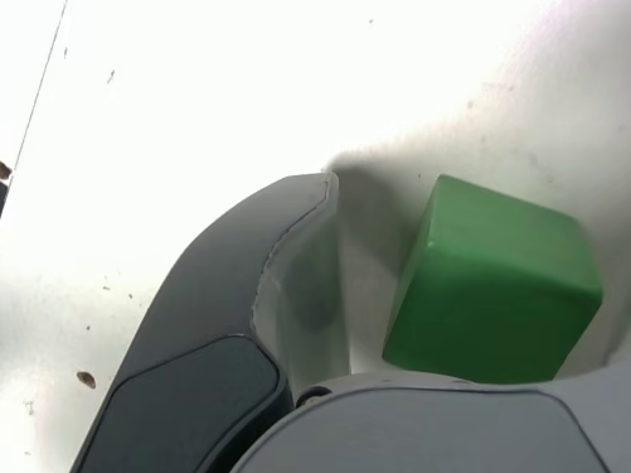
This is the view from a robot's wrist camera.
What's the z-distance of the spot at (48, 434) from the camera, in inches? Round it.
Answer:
Close to 11 in.
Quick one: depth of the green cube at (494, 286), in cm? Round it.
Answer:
Estimated at 11 cm.
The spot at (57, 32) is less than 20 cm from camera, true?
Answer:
Yes
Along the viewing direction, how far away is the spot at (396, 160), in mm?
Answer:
142 mm from the camera.
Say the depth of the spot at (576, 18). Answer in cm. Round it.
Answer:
Depth: 11 cm.
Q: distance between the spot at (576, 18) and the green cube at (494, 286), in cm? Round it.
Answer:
About 7 cm apart.
